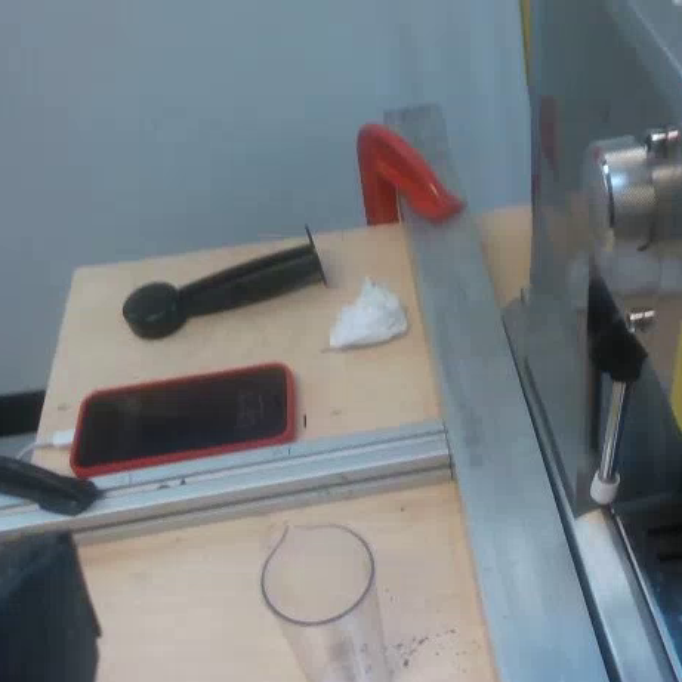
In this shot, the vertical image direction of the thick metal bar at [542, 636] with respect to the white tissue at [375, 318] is down.
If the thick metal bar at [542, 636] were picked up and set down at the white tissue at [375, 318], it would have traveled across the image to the left.
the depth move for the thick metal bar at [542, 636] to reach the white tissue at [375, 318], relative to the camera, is farther
